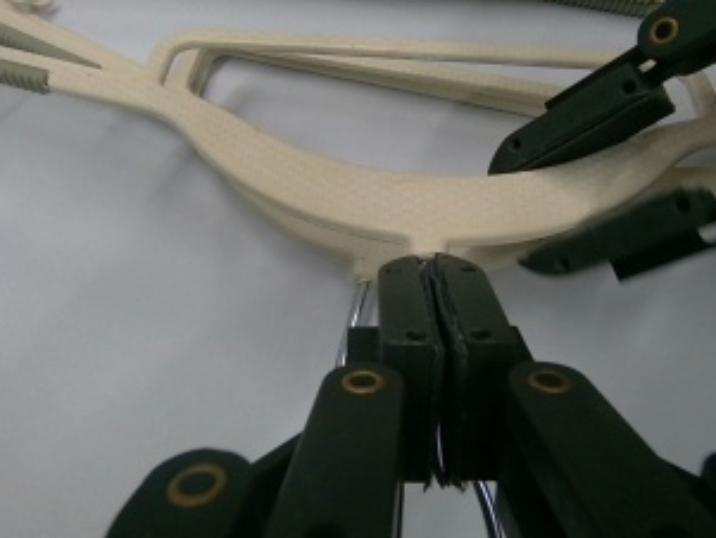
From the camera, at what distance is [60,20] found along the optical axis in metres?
0.19

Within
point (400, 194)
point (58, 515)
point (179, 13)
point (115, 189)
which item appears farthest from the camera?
point (179, 13)

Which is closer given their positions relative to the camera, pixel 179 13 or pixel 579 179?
pixel 579 179

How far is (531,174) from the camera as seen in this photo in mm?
107

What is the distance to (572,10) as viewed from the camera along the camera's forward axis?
183 mm

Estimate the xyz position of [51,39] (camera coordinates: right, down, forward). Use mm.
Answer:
(-105, -78, 178)

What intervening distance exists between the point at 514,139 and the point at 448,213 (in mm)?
25

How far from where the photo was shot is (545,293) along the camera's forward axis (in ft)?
0.49

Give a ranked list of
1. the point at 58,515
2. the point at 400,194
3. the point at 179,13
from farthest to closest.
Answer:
the point at 179,13
the point at 58,515
the point at 400,194

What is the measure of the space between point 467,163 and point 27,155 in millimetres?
144

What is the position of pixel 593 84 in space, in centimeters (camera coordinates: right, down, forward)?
(4.6, -3.6, 9.8)

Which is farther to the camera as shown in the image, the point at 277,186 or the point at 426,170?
the point at 426,170

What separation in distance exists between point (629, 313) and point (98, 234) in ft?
0.53

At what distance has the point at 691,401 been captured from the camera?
13.9 centimetres

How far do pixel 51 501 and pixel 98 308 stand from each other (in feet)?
0.17

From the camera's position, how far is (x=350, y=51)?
0.16m

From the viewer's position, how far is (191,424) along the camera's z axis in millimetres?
142

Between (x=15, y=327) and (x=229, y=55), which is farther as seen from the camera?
(x=229, y=55)

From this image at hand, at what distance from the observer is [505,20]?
18.3 centimetres

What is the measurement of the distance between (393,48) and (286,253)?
7.3 centimetres

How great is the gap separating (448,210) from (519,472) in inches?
2.08

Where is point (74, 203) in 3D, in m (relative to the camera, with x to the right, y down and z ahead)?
(-0.089, -0.021, 0.165)

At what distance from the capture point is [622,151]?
0.357 ft
